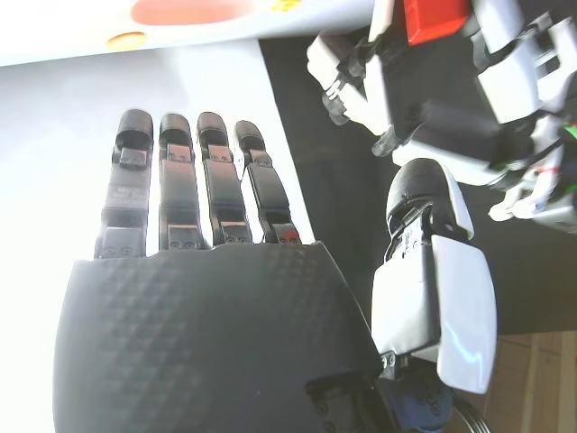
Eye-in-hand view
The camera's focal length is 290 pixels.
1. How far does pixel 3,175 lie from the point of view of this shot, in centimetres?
30.4 centimetres.
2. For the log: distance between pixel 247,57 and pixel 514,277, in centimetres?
81.6 centimetres.
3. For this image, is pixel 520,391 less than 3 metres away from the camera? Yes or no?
Yes.
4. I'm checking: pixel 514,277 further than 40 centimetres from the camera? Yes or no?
Yes.
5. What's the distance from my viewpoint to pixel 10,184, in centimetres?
31.0 centimetres.
